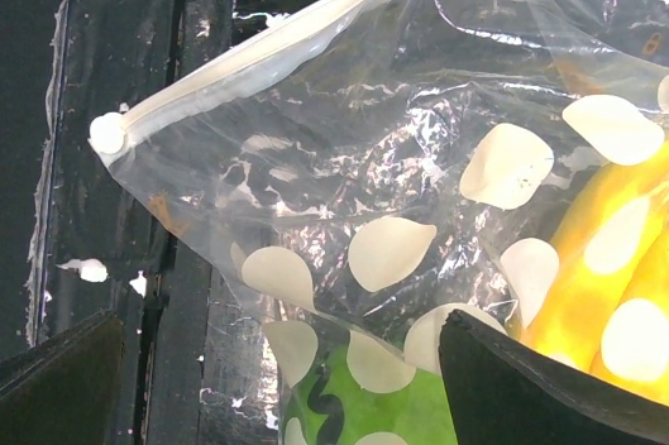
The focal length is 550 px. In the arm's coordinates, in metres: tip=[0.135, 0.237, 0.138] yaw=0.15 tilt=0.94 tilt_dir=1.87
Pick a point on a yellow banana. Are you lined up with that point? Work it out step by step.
Yellow banana: at (655, 334)
Where the gripper would land if lowered straight down: (319, 299)
Offset right in the picture ≈ 0.126 m
Offset up in the picture ≈ -0.010 m
Picture right, in the arm's axes = (cos(yaw), sin(yaw)) = (cos(0.15), sin(0.15)) = (0.989, 0.149)
Picture up, in the arm's axes = (-sin(yaw), cos(yaw)) = (-0.149, 0.989)
Move = offset right × picture right + offset up × picture up = 0.126 × (0.989, 0.149) + (-0.010) × (-0.149, 0.989) = (0.126, 0.009) m
Goal = tip + move = (0.135, 0.237) + (0.126, 0.009) = (0.261, 0.246) m
Distance to move = √(0.126² + 0.009²) = 0.126 m
Lined up (within 0.02 m)? 0.126 ≥ 0.02, so no
